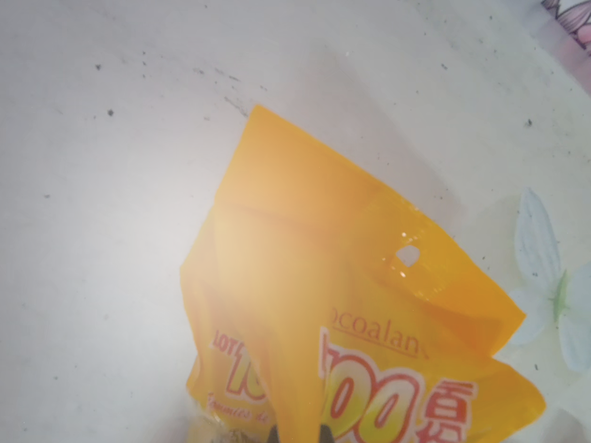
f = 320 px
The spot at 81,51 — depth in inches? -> 5.1
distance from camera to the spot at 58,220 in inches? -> 4.8
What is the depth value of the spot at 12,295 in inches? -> 4.6
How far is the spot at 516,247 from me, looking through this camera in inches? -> 7.2
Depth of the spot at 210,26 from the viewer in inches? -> 5.7
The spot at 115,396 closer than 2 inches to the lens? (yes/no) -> no
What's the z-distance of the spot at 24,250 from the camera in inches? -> 4.7
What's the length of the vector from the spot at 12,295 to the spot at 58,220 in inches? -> 1.2
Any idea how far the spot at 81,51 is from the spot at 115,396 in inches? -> 4.9
